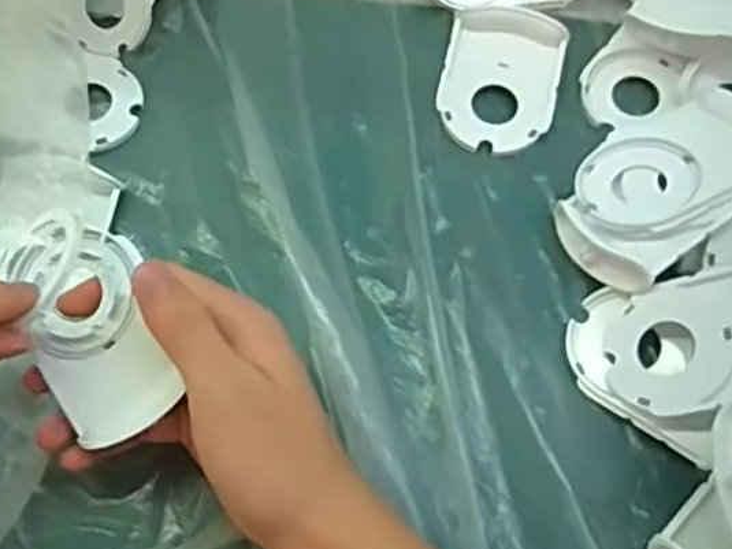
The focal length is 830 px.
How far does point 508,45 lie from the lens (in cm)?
43.5

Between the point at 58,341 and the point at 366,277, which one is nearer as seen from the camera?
the point at 58,341

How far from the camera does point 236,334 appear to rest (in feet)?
0.986

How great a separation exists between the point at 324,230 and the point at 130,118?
11.6 centimetres

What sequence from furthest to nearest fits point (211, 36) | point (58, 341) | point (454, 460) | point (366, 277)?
point (211, 36) → point (366, 277) → point (454, 460) → point (58, 341)

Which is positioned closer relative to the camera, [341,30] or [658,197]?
[658,197]

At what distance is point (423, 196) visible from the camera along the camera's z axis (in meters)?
0.400

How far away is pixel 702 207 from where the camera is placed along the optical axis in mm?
369

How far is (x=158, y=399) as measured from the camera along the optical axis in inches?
11.90

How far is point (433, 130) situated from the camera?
416mm

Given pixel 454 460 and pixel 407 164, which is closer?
pixel 454 460

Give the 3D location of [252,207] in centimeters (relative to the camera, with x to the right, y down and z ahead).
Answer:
(-5.5, -3.2, 39.7)

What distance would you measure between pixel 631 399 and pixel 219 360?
0.177m

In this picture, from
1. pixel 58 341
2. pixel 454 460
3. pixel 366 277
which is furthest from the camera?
pixel 366 277

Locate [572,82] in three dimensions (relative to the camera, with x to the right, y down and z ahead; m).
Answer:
(0.106, -0.099, 0.437)

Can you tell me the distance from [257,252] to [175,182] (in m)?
0.056

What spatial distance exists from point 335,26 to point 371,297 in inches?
6.13

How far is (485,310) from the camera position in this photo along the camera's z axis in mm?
381

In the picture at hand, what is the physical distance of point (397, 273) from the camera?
38.8 cm

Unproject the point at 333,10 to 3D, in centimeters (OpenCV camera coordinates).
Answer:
(-1.8, -14.3, 44.8)

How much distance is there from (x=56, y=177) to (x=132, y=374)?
12.0 centimetres

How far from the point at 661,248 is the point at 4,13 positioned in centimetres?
30.2

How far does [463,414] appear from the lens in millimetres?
359
